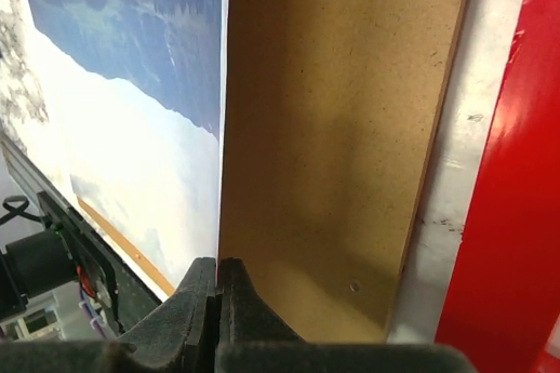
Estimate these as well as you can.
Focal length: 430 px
The left/right gap between the gripper fingers and the brown backing board at [342, 38] measures 3 centimeters right.
